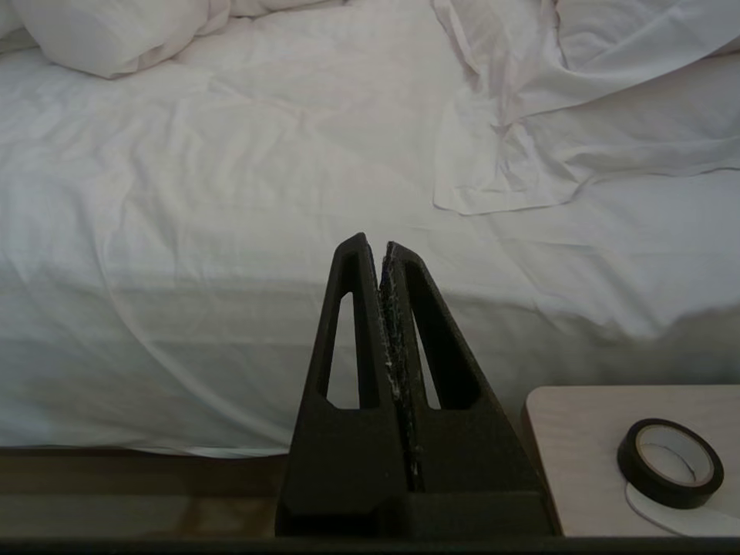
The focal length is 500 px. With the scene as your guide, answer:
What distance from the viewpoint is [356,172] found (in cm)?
46.3

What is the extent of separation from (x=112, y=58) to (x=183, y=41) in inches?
4.29

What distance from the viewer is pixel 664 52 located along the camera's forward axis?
41.1 centimetres

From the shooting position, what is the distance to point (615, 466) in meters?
0.342

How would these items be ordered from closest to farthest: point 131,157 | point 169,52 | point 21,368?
point 21,368 < point 131,157 < point 169,52

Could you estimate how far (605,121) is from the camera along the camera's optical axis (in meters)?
0.435

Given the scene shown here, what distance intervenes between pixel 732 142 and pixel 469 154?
22.5 centimetres

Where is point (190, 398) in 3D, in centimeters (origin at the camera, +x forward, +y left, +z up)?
(45.7, 16.9, -11.2)

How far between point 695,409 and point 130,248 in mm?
452

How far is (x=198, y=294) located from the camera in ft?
1.315

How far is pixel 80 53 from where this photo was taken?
0.615 meters

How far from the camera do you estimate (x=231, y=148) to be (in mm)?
497

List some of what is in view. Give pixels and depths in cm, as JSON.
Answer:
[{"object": "tape roll", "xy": [671, 463], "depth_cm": 33.7}]

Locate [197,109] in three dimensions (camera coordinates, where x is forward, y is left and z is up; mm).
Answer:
(563, 199, 193)

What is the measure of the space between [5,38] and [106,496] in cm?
74.3

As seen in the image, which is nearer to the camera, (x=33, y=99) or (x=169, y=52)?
(x=33, y=99)

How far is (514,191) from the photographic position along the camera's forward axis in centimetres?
43.7

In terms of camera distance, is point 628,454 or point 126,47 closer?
point 628,454
